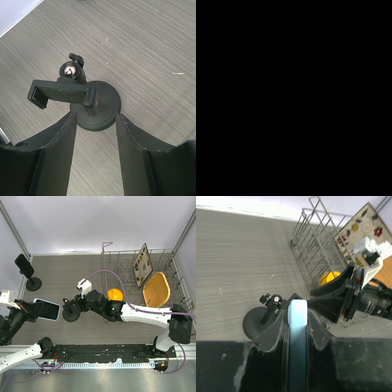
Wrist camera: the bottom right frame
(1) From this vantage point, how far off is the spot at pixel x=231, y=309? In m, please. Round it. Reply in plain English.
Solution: In this image, the depth of the spot at pixel x=231, y=309 is roughly 0.49 meters.
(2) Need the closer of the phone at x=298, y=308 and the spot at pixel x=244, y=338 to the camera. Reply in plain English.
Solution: Depth-wise, of the phone at x=298, y=308 and the spot at pixel x=244, y=338, the nearer is the phone at x=298, y=308.
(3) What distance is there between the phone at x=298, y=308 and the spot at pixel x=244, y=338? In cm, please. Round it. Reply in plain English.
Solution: Measured point to point, the phone at x=298, y=308 and the spot at pixel x=244, y=338 are 40 centimeters apart.
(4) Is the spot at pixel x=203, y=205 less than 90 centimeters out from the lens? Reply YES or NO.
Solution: YES.
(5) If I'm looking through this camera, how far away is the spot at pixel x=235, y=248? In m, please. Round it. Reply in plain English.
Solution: In this image, the depth of the spot at pixel x=235, y=248 is roughly 0.61 meters.
